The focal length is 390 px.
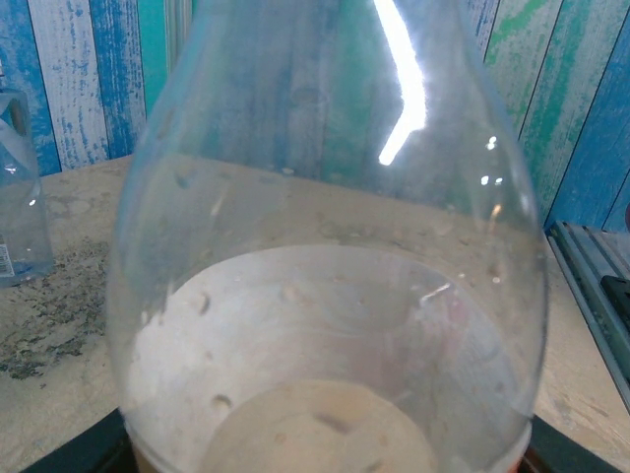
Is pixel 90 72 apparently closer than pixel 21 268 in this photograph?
No

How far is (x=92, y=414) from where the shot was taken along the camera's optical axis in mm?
223

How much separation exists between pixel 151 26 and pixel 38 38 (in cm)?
21.8

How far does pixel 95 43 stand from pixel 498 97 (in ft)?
2.090

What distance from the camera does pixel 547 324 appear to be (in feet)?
1.172

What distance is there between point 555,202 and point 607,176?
0.256 ft

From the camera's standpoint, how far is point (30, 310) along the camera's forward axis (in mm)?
295

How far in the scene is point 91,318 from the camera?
0.296m

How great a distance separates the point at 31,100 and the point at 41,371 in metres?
0.456

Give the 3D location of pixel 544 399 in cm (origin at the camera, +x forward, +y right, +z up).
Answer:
(27.4, 16.4, -11.7)

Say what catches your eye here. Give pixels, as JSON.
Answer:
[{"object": "bottle", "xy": [325, 296]}]

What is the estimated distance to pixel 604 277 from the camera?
441 mm

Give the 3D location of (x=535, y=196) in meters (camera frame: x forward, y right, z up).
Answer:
(0.628, 0.359, 0.067)

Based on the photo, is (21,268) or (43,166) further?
(43,166)

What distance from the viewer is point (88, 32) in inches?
23.07

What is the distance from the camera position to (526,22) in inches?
21.35

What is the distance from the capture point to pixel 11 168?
29.0 cm

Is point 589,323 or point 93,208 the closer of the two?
point 589,323
